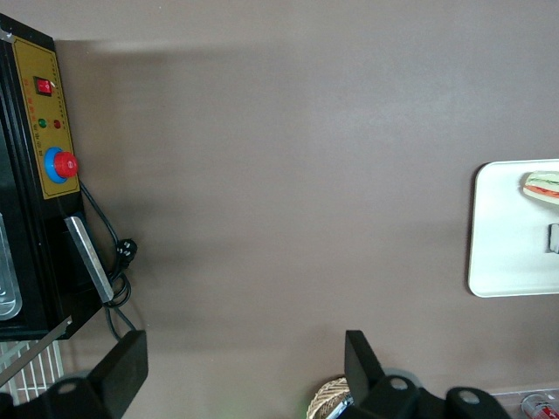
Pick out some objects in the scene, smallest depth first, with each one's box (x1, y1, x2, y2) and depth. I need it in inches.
1. white wire rack: [0, 318, 72, 405], 24.9 in
2. white tray: [468, 159, 559, 298], 25.0 in
3. wicker basket: [307, 377, 353, 419], 25.6 in

